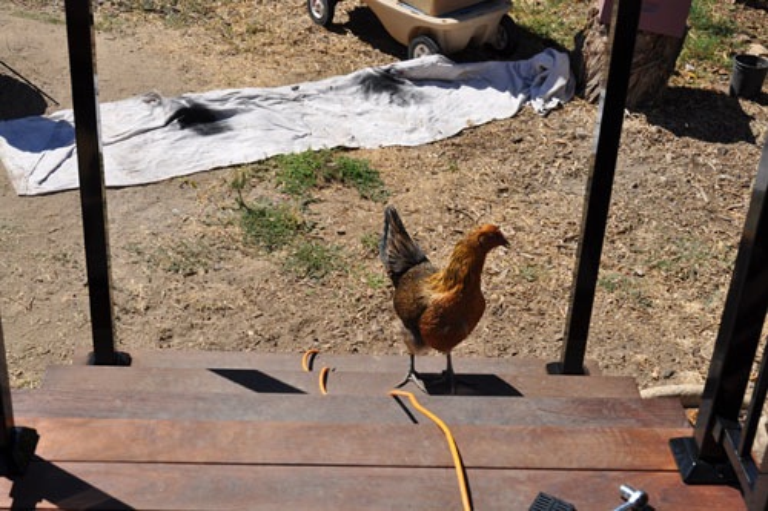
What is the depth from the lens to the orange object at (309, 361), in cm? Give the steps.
Edge pixels: (313, 349), (304, 371)
Real span across the view ~ 8.5 cm
Span in the image = sqrt((313 - 304)**2 + (371 - 349)**2) = 24 px
Focal length ~ 940 px
Distance from the camera = focal length * real span / span in the image = 940 * 8.5 / 24 = 332.9 cm
